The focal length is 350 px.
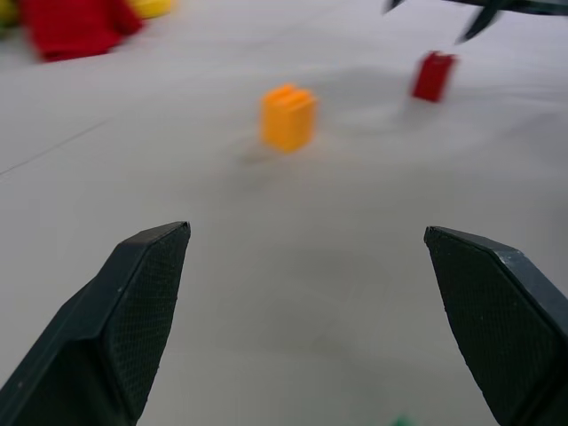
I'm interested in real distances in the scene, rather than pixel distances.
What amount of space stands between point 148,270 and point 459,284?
0.07 meters

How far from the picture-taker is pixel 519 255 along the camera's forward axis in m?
0.07

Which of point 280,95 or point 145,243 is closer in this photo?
point 145,243

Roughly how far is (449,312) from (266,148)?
212mm

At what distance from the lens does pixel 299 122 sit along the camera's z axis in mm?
272

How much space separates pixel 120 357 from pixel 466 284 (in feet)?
0.24

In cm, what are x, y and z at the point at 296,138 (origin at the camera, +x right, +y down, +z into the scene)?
(1.0, -6.0, 27.6)

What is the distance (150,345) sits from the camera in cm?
7.1

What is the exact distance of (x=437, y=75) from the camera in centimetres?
34.8

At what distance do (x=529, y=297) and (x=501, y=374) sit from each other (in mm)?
17

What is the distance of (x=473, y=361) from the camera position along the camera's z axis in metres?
0.07

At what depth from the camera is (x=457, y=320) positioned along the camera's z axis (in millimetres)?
83

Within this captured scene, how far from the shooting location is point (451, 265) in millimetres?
86

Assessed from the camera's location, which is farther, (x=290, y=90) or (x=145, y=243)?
(x=290, y=90)

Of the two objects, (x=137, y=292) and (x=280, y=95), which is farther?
(x=280, y=95)

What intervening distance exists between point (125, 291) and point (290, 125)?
8.76 inches

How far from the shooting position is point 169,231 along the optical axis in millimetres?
86

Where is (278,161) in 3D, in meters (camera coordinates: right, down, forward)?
(-0.004, -0.040, 0.264)

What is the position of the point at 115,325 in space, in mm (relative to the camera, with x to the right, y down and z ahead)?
(-29, 19, 59)

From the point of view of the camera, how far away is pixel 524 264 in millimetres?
71
